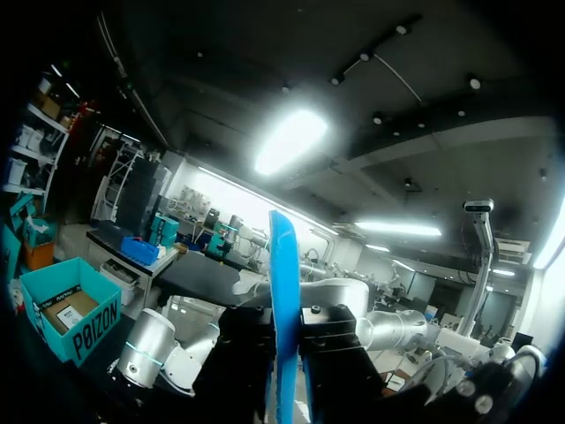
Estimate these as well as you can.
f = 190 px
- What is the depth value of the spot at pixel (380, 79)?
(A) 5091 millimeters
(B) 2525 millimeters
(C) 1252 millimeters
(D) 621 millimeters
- C
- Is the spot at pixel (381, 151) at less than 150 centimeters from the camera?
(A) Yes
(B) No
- B
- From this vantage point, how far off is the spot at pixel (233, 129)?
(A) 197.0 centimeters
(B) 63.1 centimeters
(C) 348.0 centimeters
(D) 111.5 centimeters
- C
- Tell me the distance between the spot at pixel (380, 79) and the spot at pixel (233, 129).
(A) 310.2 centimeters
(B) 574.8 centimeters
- A
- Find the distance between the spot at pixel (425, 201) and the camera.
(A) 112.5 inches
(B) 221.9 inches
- A
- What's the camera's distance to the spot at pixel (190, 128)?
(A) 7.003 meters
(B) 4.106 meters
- B
